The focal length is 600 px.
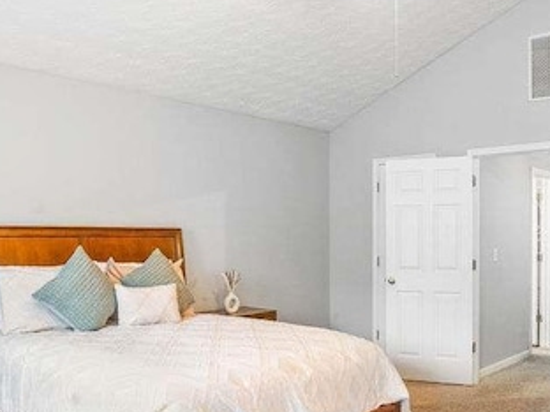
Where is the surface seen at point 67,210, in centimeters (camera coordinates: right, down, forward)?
(-146, 4, 446)

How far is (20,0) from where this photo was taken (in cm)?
362

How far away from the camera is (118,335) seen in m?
3.57

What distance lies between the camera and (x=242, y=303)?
552 centimetres

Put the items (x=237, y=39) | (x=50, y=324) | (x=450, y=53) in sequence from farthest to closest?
(x=450, y=53)
(x=237, y=39)
(x=50, y=324)

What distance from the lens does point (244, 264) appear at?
18.3 feet

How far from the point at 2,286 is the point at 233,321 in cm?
141

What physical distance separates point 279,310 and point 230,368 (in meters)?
3.22

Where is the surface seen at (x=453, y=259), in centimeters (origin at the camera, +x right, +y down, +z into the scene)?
(163, 49, 530)

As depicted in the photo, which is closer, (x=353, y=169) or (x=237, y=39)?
(x=237, y=39)

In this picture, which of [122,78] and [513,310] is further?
[513,310]

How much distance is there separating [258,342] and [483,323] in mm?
3124

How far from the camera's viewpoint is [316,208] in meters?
6.24

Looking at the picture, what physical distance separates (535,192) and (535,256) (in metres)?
0.76

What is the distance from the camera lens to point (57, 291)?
3757mm

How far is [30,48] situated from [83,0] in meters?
0.59

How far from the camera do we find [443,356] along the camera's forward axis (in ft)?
17.4

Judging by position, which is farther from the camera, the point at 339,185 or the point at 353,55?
the point at 339,185

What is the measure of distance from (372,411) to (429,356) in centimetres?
253

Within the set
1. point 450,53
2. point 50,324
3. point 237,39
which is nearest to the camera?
point 50,324

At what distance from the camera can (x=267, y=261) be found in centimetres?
577

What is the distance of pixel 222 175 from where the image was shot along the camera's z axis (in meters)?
5.45

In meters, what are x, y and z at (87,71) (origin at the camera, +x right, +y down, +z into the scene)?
(-1.31, -0.95, 4.47)
